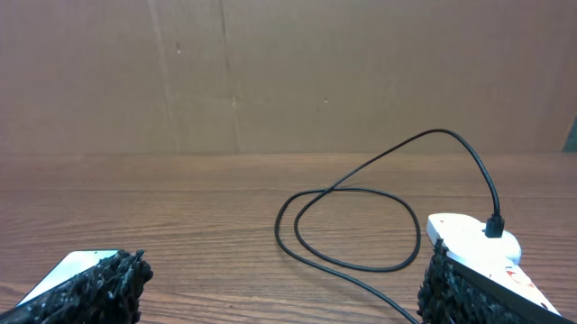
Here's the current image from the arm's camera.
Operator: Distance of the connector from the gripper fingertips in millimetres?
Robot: ~275 mm.
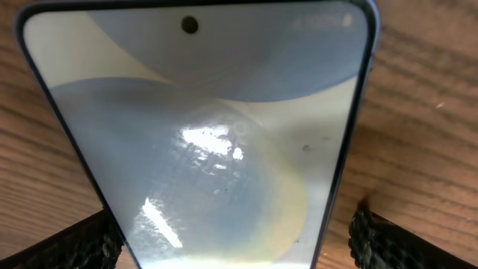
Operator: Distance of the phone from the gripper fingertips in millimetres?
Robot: ~56 mm.
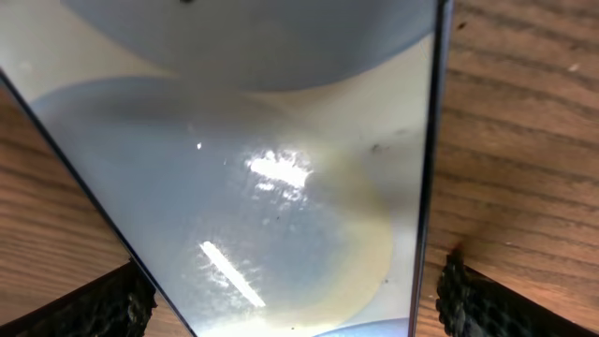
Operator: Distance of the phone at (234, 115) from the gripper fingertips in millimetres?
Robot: ~56 mm.
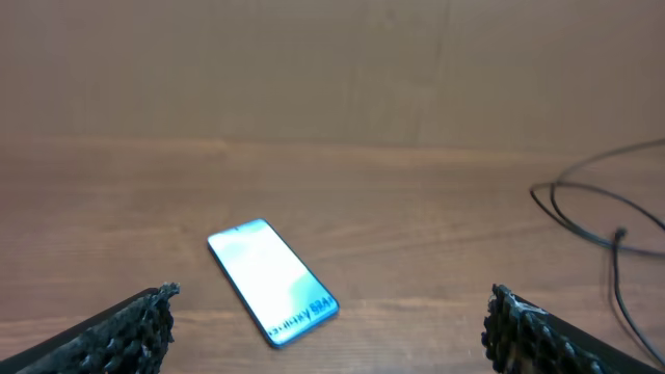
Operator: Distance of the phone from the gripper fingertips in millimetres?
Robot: ~243 mm.
